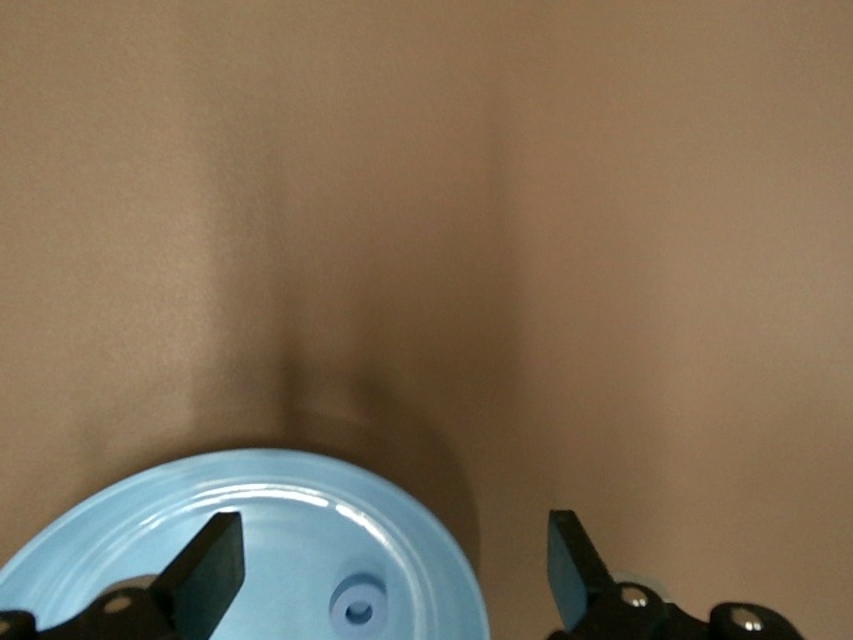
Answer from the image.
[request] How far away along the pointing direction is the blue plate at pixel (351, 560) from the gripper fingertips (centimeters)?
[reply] Around 5.5 cm to go.
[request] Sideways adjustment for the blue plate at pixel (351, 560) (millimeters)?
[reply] Around 24 mm to the left.
